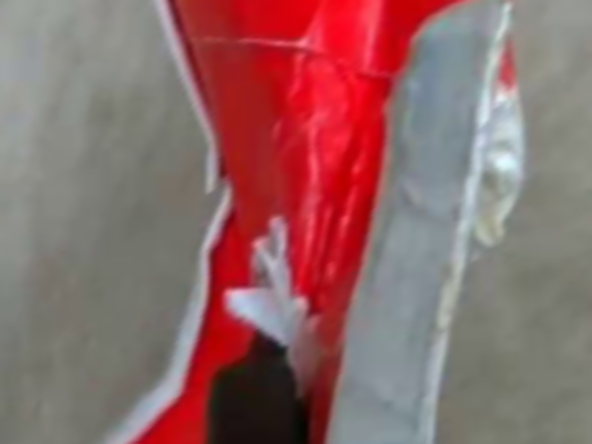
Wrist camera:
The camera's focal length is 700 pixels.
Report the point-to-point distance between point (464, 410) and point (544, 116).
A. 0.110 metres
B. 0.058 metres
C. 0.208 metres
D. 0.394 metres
B. 0.058 metres
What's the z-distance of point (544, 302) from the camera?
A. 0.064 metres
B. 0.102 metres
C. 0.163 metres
C. 0.163 metres
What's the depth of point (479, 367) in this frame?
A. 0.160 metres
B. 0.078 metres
A. 0.160 metres
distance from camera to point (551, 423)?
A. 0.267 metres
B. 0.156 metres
B. 0.156 metres
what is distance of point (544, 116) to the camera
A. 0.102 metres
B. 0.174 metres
B. 0.174 metres
